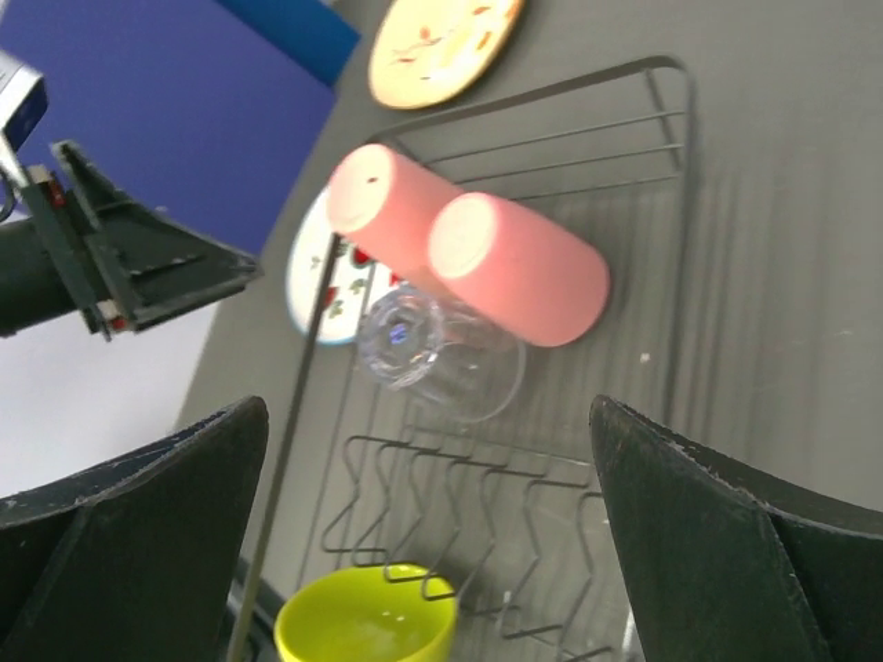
object width the pink cup near (531, 276) (cm) ... 7
greater camera distance (the pink cup near (531, 276), the white plate near (356, 272)) ... white plate
Distance (the white plate near (356, 272), the rack near (491, 504)) (cm) ... 28
